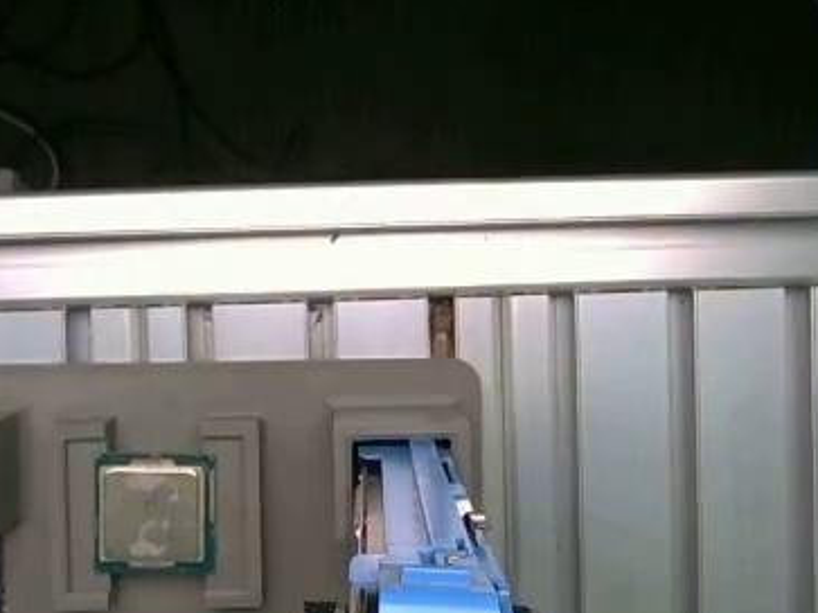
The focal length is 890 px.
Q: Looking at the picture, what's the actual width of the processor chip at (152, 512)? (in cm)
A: It's about 3.6 centimeters across.
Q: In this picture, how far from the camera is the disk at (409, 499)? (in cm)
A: Its depth is about 19.8 centimeters.
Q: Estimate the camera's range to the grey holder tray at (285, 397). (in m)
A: Roughly 0.286 meters.
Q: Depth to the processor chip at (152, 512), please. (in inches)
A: I'd say 10.8 inches.
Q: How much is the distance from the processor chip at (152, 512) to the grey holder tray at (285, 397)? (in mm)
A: My estimate is 54 millimeters.
